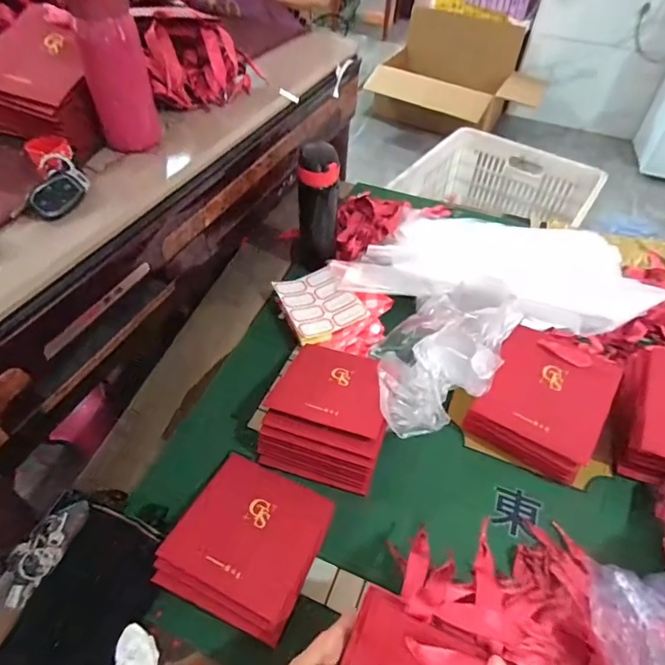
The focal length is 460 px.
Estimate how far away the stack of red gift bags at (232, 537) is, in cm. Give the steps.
Edges: (280, 475), (211, 615)
Real size ≈ 16.9 cm
Size in the image = √((280 - 211)² + (615 - 475)²) = 156 px
Distance = focal length × real size / size in the image = 460 × 16.9 / 156 = 49.8 cm
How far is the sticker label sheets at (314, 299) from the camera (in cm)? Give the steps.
Edges: (296, 279), (330, 339)
Real size ≈ 11.0 cm
Size in the image = √((330 - 296)² + (339 - 279)²) = 69 px
Distance = focal length × real size / size in the image = 460 × 11.0 / 69 = 73.3 cm
